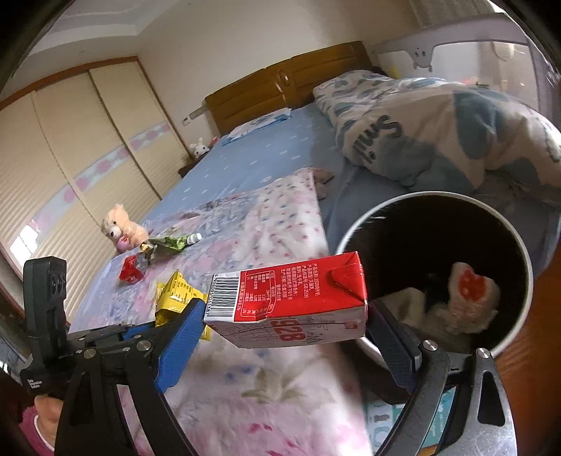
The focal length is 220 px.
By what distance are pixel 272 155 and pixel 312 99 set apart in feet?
4.576

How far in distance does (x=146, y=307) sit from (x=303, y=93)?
7.229 ft

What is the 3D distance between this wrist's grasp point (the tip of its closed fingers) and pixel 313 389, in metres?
0.079

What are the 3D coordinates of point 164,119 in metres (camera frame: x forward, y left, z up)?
(2.042, 1.474, 1.483)

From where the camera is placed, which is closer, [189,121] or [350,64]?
[350,64]

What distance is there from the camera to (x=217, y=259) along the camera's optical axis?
32.4cm

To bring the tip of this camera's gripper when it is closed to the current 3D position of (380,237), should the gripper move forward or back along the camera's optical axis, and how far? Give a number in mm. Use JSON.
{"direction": "forward", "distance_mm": 114}

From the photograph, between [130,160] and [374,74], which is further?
[130,160]

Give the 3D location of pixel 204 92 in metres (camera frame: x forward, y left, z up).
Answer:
(1.888, 0.909, 1.669)

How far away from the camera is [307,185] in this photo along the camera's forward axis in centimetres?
41.3

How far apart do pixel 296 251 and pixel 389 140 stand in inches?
10.72

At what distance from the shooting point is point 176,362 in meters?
0.071

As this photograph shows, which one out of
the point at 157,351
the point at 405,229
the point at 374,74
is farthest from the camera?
the point at 374,74

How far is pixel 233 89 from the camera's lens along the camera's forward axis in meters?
1.818

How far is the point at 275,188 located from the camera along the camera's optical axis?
429mm

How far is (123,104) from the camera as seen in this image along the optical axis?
1429 millimetres

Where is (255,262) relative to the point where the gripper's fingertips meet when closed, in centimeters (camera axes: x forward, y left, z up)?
(14.9, 4.0, 0.8)

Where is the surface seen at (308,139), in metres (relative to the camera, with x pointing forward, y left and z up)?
(0.928, -0.106, 0.475)

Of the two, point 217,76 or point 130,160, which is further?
point 217,76

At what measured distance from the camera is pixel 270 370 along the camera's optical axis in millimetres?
161

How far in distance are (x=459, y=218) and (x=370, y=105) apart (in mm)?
771

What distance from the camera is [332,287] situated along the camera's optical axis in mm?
97

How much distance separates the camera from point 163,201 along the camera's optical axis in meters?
1.158

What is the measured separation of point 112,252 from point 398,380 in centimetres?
190.0

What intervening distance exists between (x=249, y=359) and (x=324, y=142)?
0.828 meters

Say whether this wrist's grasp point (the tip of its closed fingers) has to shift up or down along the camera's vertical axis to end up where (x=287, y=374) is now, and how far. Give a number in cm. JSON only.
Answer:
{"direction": "down", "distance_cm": 7.3}

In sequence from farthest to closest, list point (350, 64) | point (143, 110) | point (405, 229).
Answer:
point (143, 110) > point (350, 64) > point (405, 229)
